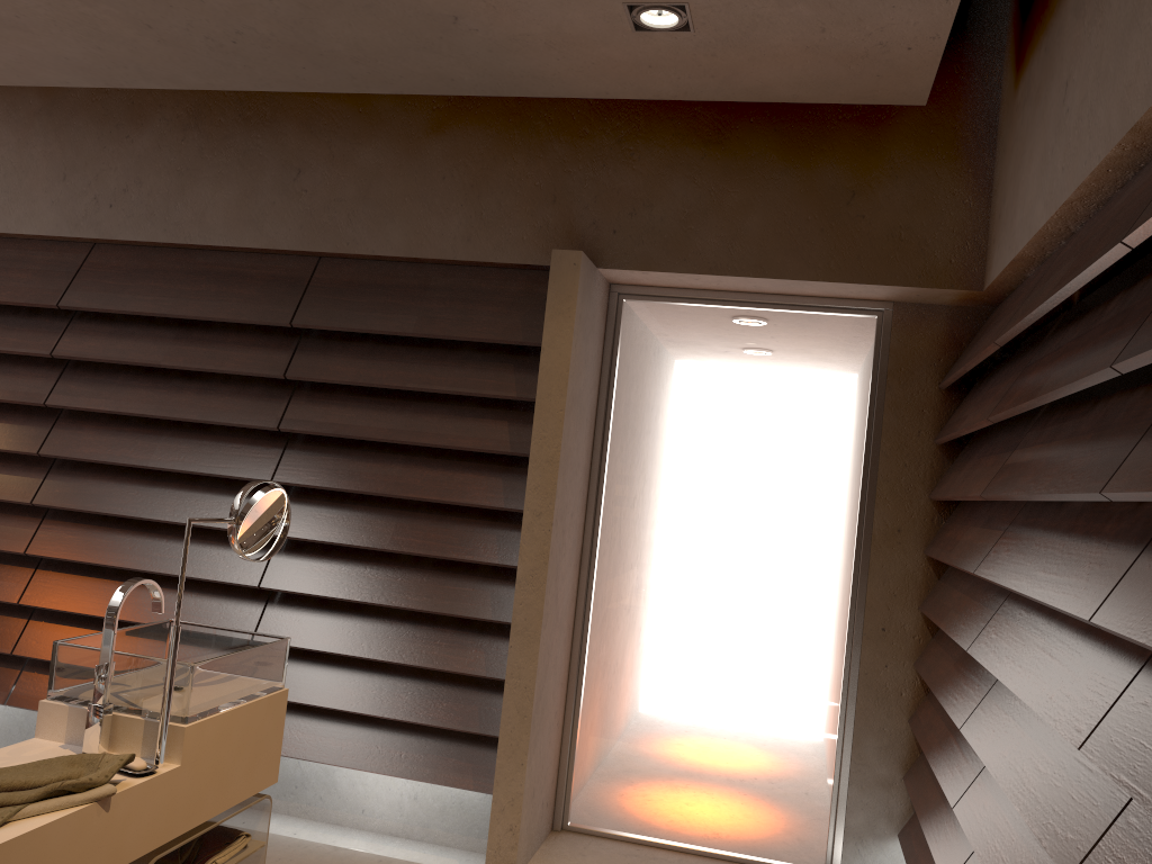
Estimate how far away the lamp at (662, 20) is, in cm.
262.5
